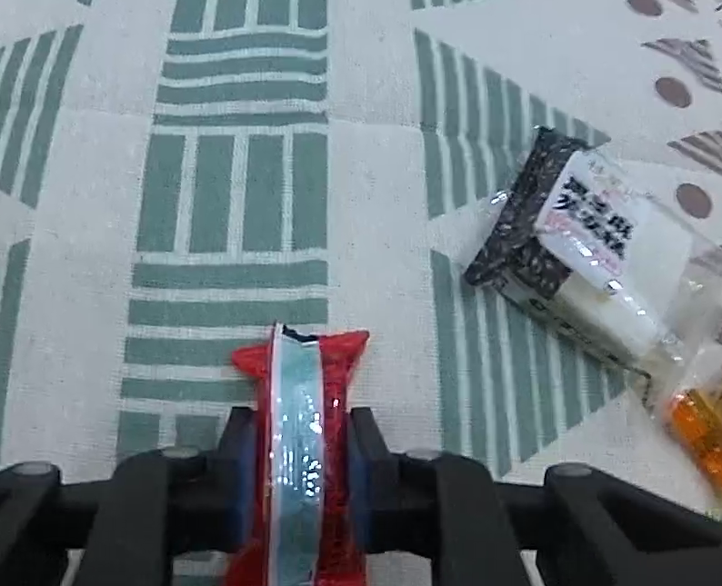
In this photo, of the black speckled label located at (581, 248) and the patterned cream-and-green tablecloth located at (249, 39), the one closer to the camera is the black speckled label.
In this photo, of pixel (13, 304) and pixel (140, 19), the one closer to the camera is pixel (13, 304).
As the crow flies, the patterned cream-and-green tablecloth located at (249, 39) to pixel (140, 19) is 3.9 centimetres.
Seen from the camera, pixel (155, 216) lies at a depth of 18.5 centimetres.
